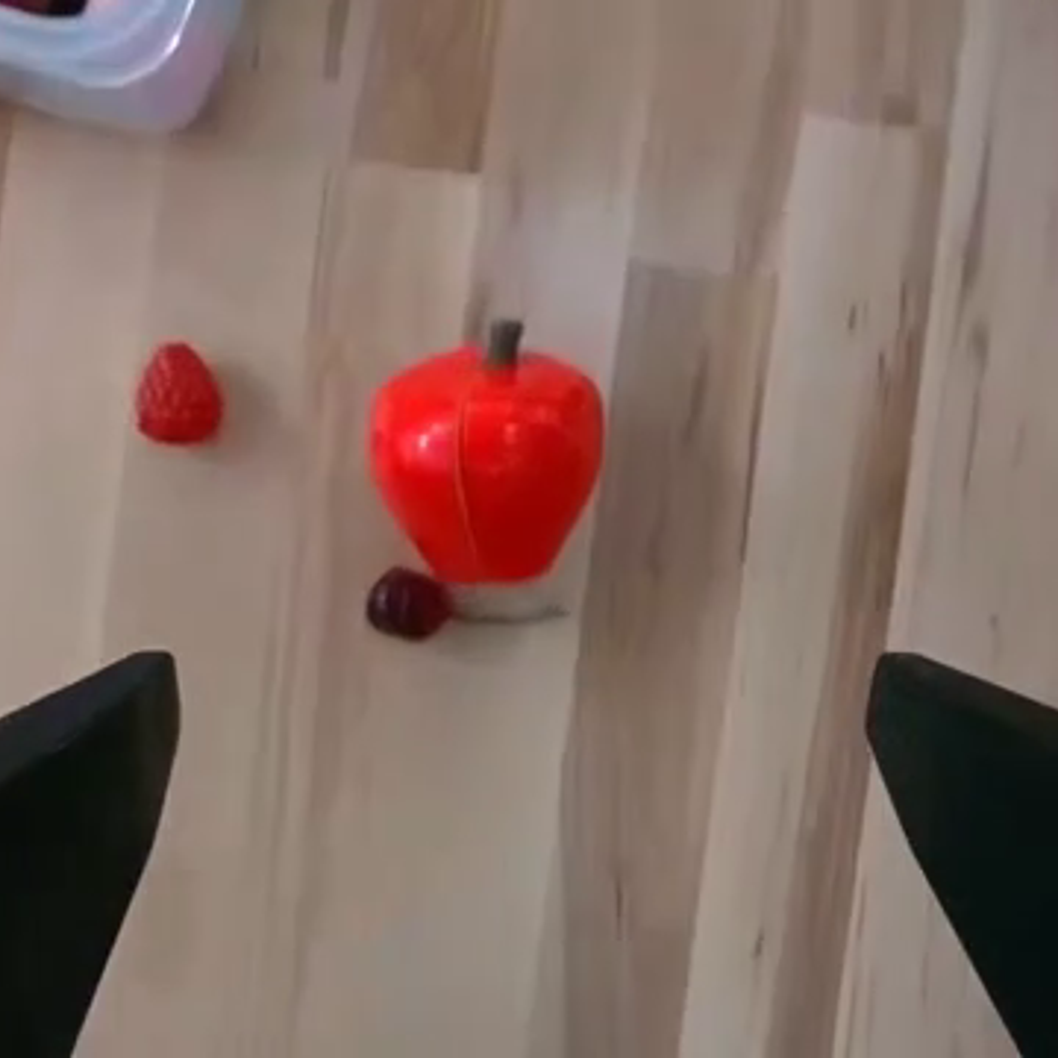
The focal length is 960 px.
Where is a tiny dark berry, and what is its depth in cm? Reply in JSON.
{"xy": [409, 606], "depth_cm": 25.5}
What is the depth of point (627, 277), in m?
0.269
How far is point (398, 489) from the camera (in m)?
0.233
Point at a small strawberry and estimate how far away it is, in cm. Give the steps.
Pixel: (180, 392)
Edge pixels: (180, 342), (180, 445)
Apparent span = 445 − 342 = 103 px
Actual span ≈ 2.7 cm
Depth = focal length × actual span / apparent span = 960 × 2.7 / 103 = 25.2 cm
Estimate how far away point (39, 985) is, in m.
0.078
